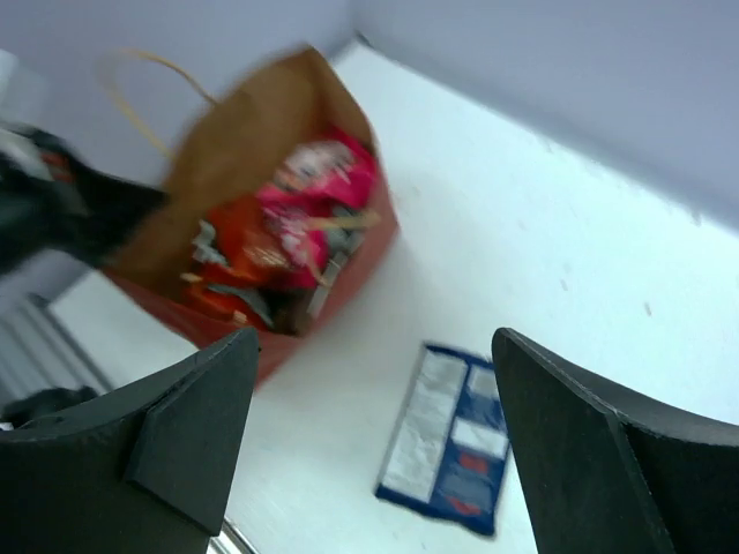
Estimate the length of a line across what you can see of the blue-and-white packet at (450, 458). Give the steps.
Physical size ≈ 19.0 cm
Endpoints: (432, 517), (483, 359)
Size in pixels = √((483 - 432)² + (517 - 359)²) = 166 px
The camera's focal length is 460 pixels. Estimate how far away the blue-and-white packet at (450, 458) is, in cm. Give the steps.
Distance from the camera = focal length · physical size / size in pixels = 460 · 19.0 / 166 = 52.7 cm
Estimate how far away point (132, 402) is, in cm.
8.4
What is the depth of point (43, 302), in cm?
68.3
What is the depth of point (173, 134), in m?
0.717
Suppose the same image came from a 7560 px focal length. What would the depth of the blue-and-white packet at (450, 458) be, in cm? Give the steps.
Distance from the camera = focal length · physical size / size in pixels = 7560 · 19.0 / 166 = 865.3 cm
